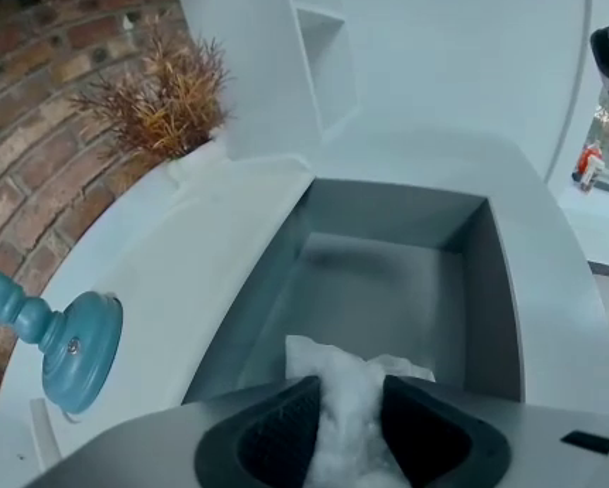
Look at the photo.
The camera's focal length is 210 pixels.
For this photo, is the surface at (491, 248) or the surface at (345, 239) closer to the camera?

the surface at (491, 248)

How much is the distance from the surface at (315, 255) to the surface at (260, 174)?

roughly 3.0 inches

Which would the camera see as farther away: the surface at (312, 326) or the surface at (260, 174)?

the surface at (260, 174)

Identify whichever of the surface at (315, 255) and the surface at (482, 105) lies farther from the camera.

the surface at (482, 105)

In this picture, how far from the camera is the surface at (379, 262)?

roughly 6.2 inches

